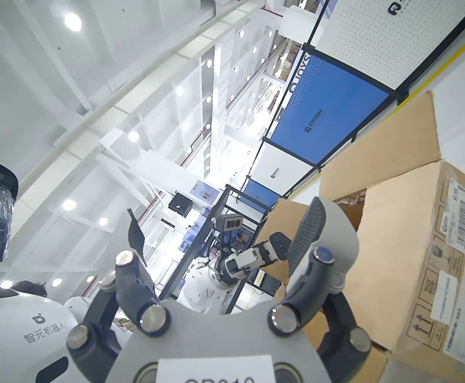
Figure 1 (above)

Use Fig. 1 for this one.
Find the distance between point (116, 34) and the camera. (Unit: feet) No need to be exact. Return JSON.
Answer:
{"value_ft": 10}
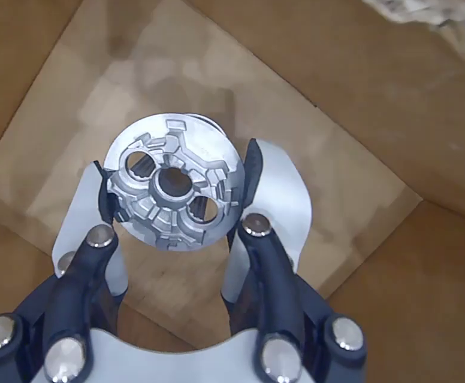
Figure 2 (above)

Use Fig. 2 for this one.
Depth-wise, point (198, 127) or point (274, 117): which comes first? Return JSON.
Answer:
{"value": "point (198, 127)"}
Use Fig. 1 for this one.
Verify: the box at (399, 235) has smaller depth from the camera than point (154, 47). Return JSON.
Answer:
{"value": true}
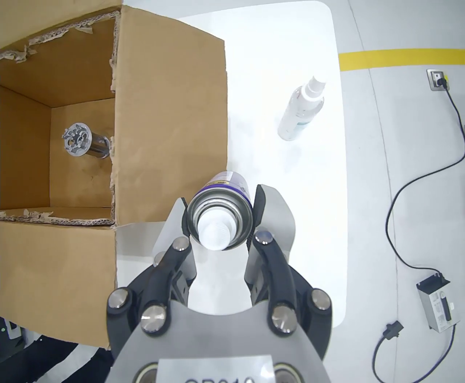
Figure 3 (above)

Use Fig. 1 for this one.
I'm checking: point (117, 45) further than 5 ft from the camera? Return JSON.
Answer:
{"value": true}
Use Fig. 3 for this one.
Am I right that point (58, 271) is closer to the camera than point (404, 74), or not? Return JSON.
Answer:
{"value": true}
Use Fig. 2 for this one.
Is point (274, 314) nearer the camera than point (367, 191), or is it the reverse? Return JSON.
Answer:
{"value": "point (274, 314)"}
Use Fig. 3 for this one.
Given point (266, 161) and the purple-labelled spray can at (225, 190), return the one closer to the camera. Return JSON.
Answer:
{"value": "purple-labelled spray can at (225, 190)"}
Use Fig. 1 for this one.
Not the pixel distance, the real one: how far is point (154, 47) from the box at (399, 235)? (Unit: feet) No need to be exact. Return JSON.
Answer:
{"value_ft": 17}
